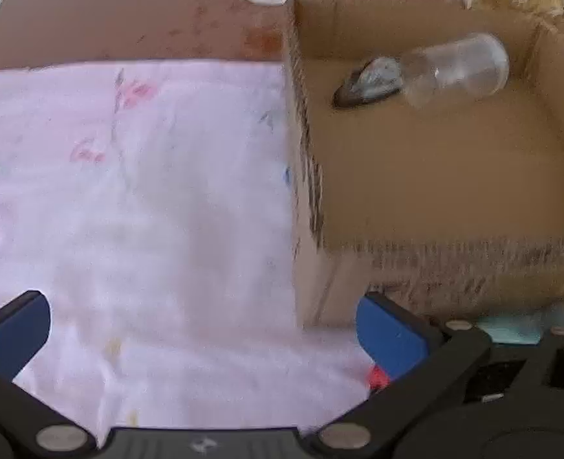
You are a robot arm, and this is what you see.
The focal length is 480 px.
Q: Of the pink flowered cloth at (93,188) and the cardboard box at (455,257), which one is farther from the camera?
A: That would be the pink flowered cloth.
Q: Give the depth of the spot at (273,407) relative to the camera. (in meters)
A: Roughly 0.230 m from the viewpoint.
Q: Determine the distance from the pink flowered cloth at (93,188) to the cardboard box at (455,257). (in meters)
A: That's roughly 0.225 m.
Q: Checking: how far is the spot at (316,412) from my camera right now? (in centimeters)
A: Somewhere near 23.1 cm.
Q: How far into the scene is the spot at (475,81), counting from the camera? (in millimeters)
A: Around 355 mm.
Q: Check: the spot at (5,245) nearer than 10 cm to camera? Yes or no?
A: No
